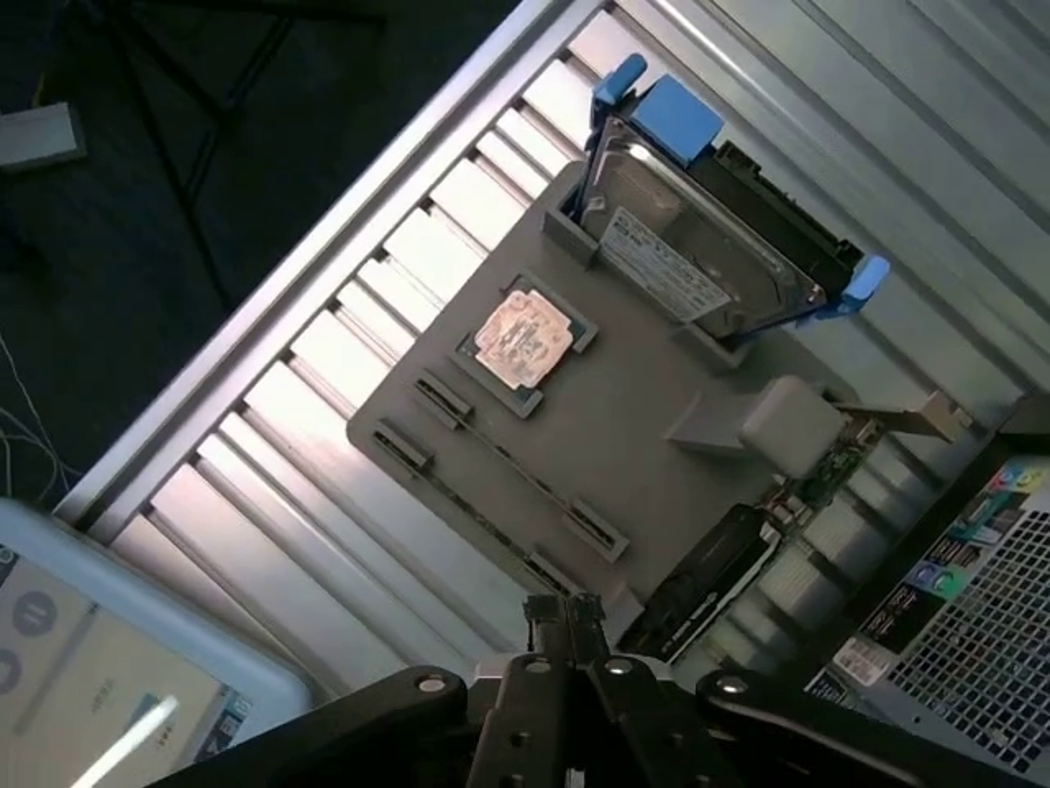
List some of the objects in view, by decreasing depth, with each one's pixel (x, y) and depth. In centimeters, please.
- gray plastic tray: [601, 422], 36.4 cm
- CPU processor: [529, 334], 35.2 cm
- tablet screen: [74, 677], 33.8 cm
- hard drive: [724, 251], 23.7 cm

